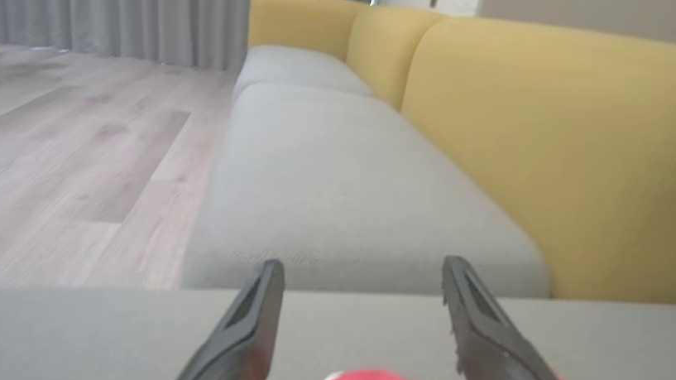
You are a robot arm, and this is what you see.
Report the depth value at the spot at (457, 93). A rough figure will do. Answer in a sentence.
The camera sees the spot at (457, 93) at a depth of 1.1 metres.

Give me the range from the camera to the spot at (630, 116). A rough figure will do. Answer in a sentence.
Measured from the camera, the spot at (630, 116) is 0.6 metres away.

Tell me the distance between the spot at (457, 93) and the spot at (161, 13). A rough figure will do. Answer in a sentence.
In the real scene, the spot at (457, 93) and the spot at (161, 13) are separated by 3.0 metres, point to point.

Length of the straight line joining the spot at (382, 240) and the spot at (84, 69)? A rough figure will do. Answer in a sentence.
The 3D distance between the spot at (382, 240) and the spot at (84, 69) comes to 3.0 metres.

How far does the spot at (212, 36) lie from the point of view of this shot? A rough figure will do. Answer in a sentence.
Relative to the camera, the spot at (212, 36) sits at a depth of 3.5 metres.

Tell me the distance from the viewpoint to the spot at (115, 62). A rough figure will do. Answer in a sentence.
Along the camera's viewing axis, the spot at (115, 62) is 3.2 metres out.

